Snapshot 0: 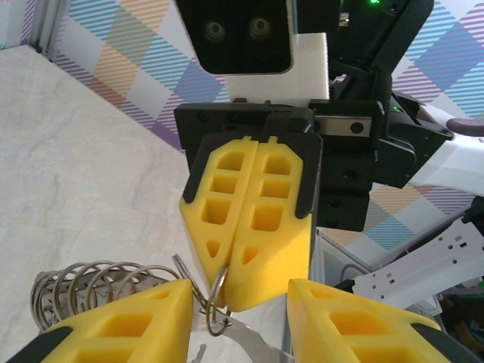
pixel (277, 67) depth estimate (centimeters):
13
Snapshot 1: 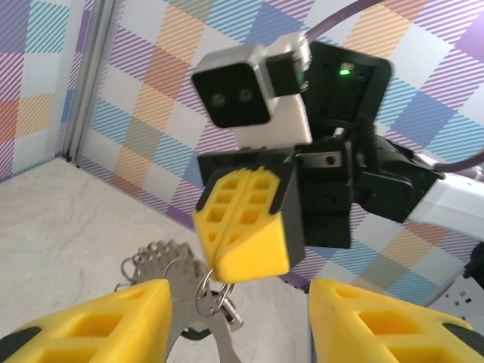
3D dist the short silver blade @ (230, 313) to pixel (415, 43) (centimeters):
62
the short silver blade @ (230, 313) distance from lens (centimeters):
15
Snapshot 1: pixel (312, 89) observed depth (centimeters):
23
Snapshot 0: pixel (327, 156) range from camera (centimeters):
15
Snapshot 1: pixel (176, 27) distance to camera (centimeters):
62
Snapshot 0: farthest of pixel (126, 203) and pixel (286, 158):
pixel (126, 203)
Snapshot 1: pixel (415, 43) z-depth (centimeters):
55
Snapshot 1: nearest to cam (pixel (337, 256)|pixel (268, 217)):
pixel (268, 217)
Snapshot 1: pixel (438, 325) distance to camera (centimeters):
6
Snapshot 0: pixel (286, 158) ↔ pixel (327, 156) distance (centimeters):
4
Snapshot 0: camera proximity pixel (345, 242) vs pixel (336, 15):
pixel (336, 15)
